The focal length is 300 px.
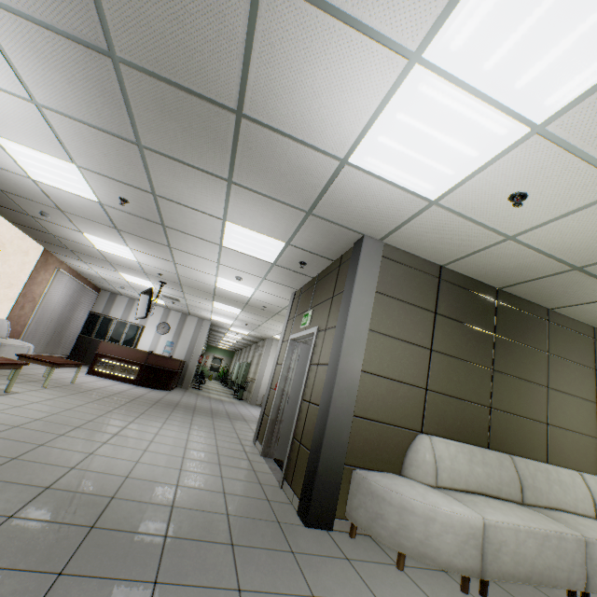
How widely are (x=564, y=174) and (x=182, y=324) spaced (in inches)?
564

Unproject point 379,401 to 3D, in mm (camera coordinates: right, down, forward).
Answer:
(933, 1192, 3453)

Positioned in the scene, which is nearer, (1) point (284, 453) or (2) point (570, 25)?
(2) point (570, 25)

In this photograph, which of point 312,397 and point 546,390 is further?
point 546,390

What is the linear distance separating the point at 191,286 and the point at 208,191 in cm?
552

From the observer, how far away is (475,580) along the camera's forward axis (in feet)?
8.92

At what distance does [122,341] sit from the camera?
12.9 meters

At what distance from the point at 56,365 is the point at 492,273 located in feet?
27.3

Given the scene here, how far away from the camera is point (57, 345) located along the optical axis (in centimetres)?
1105

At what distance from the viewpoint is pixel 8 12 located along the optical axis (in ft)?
7.16

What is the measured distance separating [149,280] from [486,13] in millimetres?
9717

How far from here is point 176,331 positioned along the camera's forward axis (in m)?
14.1

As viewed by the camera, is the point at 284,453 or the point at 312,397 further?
the point at 284,453

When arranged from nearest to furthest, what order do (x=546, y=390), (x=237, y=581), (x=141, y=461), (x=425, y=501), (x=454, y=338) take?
(x=237, y=581), (x=425, y=501), (x=141, y=461), (x=454, y=338), (x=546, y=390)

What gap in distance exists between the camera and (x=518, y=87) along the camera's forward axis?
1840 mm

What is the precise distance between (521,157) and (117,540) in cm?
400

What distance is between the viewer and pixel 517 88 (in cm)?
185

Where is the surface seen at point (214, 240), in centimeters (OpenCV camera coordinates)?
(-147, -101, 519)

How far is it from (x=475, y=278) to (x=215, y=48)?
4030 millimetres

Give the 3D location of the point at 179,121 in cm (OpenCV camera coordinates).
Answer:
(-111, -165, 279)

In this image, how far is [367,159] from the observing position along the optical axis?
2670mm

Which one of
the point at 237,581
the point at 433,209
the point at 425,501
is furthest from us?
the point at 433,209

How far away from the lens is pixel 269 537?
2.54 m
